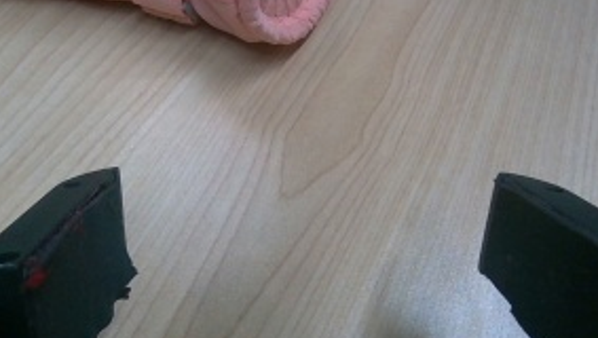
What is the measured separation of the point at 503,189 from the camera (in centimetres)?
9.3

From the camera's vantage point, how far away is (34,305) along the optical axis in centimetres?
6.1

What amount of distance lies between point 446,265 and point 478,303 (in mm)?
12

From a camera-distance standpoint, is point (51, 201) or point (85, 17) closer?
point (51, 201)

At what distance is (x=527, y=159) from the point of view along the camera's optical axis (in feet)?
0.506

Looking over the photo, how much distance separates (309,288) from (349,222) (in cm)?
2.4

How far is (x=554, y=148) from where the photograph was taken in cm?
15.8

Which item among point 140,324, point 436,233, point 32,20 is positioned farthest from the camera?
point 32,20

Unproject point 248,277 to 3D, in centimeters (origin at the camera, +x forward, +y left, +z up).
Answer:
(12.1, 1.4, -2.9)

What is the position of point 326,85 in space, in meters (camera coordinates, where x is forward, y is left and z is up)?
(0.168, -0.010, 0.030)

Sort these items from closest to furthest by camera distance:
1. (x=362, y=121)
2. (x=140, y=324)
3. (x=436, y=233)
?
(x=140, y=324) → (x=436, y=233) → (x=362, y=121)

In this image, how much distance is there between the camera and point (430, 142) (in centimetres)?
15.5

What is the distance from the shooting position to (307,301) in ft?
0.389

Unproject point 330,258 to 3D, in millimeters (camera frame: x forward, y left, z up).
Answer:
(126, -8, -25)

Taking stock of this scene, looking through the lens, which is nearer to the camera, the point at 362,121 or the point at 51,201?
the point at 51,201

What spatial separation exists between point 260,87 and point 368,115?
0.039 metres

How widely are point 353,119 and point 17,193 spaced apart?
0.358 feet

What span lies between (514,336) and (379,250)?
0.128 ft

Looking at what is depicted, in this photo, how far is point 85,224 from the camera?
7.7 centimetres

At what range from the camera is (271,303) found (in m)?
0.117

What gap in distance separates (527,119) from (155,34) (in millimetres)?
141

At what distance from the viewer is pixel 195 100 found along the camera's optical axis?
15.9cm

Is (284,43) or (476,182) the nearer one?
(476,182)
